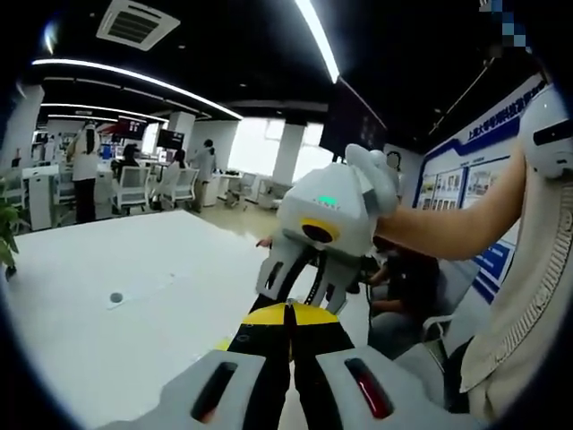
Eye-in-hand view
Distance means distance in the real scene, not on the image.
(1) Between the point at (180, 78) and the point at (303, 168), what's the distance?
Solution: 13.3 feet.
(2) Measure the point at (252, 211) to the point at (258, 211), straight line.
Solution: 0.6 feet.
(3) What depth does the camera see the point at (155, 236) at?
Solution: 2.3 feet.
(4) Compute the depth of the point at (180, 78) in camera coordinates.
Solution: 9.6 feet.
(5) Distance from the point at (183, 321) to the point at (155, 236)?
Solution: 1.7 feet.
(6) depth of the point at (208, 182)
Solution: 11.6 feet.
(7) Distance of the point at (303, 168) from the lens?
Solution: 16.7 feet.
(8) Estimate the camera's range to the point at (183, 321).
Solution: 1.2 feet.
